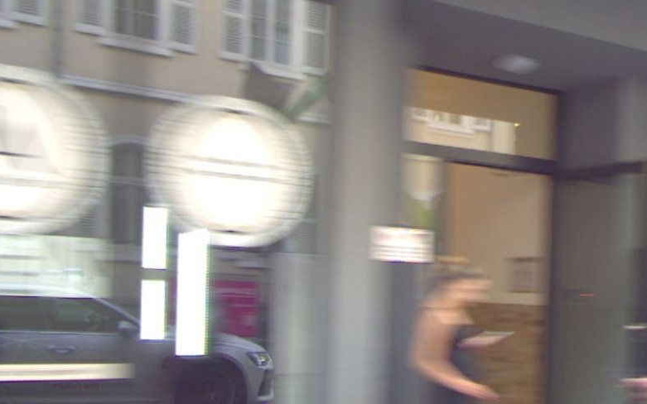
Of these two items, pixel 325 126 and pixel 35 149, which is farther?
pixel 325 126

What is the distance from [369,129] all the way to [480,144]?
3.62m

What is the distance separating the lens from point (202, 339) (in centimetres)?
738

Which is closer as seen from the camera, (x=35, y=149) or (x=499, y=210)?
(x=35, y=149)

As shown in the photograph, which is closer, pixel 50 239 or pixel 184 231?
pixel 50 239

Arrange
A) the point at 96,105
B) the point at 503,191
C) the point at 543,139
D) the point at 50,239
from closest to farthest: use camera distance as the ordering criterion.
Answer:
the point at 50,239 < the point at 543,139 < the point at 503,191 < the point at 96,105

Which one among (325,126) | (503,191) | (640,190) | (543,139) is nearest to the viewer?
(325,126)

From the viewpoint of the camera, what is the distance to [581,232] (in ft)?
29.7

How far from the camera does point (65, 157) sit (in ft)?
14.0

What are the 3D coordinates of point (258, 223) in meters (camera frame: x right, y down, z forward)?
(-0.36, 0.12, 4.69)

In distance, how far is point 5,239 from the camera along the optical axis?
13.8 ft

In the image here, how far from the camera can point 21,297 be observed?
420 centimetres

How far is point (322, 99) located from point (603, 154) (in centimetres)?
293

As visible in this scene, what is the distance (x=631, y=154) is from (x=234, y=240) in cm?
368

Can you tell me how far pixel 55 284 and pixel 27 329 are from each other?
21.1 ft

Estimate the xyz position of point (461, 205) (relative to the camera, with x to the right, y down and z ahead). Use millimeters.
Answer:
(1470, 35, 8569)

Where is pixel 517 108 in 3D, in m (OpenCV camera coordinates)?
(1.88, -0.86, 7.84)

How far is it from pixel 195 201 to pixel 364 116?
113 cm

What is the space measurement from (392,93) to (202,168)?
1.66 metres

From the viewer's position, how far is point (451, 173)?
8.80m

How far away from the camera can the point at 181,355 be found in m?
7.55

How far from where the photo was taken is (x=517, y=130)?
779cm

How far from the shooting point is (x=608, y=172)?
21.3 ft
